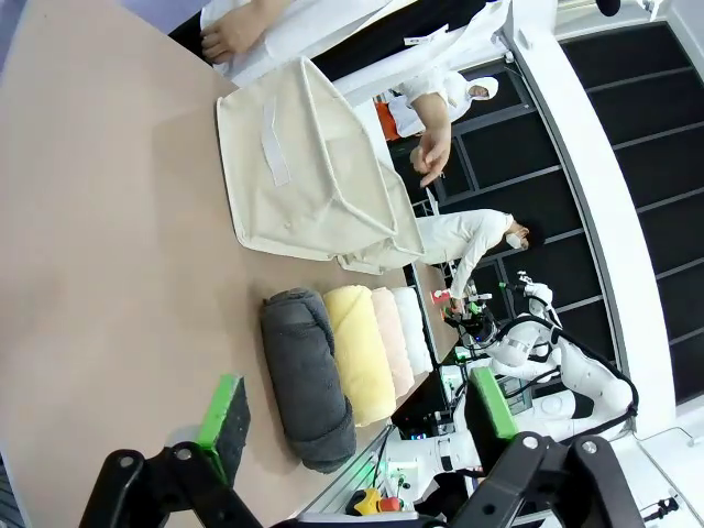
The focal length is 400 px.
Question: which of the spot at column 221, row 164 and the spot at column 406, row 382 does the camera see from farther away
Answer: the spot at column 406, row 382

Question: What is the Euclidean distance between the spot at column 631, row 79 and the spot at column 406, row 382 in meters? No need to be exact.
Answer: 4.7 metres

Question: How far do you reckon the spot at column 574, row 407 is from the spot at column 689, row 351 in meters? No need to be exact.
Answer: 1.5 metres

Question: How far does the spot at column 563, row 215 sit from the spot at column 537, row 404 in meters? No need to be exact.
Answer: 2.1 metres

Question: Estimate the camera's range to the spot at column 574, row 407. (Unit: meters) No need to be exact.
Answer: 3.7 metres

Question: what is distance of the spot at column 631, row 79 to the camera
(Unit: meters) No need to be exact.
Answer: 3.3 metres

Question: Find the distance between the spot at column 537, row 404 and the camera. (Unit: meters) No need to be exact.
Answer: 3.9 metres

